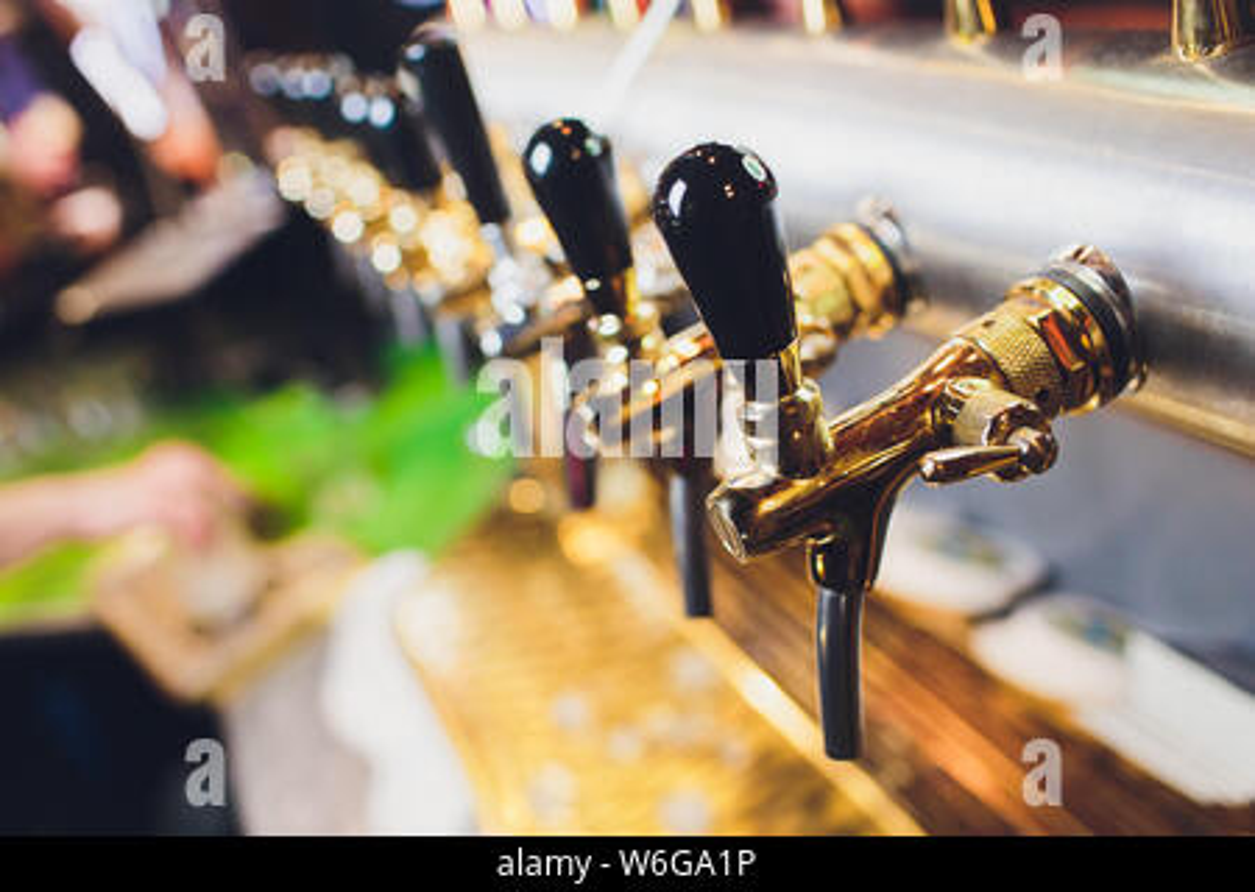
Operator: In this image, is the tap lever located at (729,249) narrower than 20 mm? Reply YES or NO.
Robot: NO
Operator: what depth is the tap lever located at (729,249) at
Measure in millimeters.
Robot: 436
